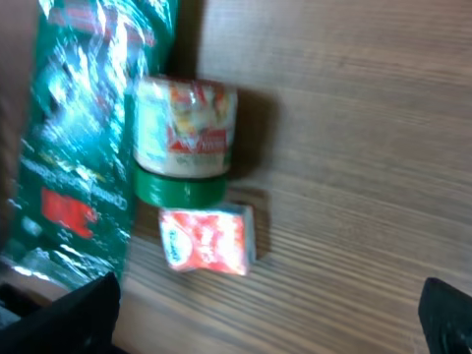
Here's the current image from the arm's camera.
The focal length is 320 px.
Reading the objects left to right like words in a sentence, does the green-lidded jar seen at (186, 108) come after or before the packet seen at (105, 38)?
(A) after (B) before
A
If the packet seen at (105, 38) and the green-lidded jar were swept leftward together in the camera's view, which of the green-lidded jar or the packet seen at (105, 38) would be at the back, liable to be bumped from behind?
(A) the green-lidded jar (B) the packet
A
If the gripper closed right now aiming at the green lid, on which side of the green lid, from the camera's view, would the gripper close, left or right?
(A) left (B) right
B
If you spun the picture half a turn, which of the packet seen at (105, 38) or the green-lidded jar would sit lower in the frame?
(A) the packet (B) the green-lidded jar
A
